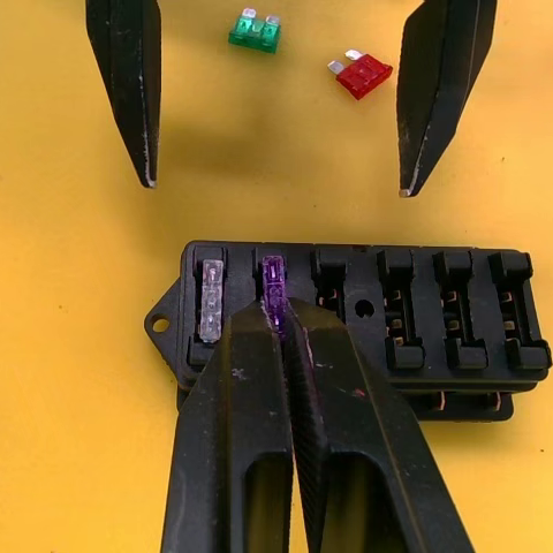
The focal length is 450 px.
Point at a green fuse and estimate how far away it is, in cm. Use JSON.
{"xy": [254, 33], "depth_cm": 16.7}
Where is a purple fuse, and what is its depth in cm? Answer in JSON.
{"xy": [274, 275], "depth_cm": 10.9}
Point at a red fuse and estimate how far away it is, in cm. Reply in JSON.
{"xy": [366, 72], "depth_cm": 16.5}
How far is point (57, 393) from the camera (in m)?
0.121
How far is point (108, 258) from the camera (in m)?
0.135
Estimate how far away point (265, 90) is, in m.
0.163
